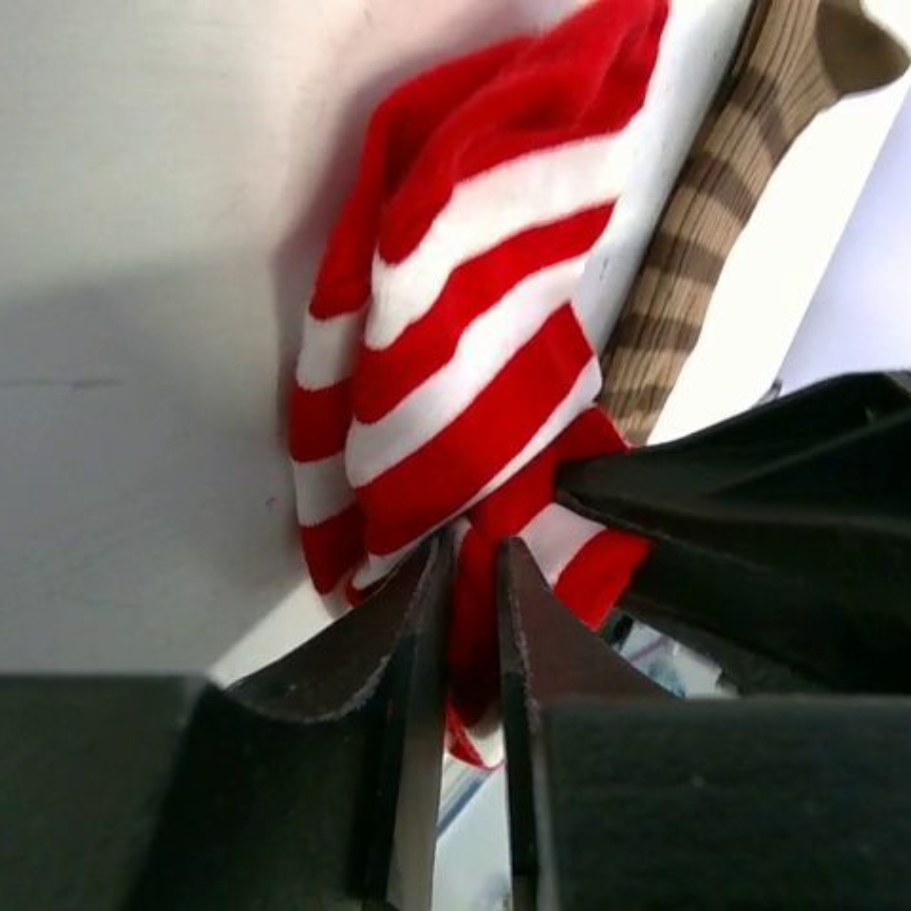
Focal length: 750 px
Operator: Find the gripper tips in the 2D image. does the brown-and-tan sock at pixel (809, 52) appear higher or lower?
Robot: higher
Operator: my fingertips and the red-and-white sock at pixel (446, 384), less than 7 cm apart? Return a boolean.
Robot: true
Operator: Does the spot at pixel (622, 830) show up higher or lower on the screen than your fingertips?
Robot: lower
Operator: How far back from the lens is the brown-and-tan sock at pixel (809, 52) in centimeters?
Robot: 22.7 cm
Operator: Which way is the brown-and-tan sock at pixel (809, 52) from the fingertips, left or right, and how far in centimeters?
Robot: right: 9.7 cm
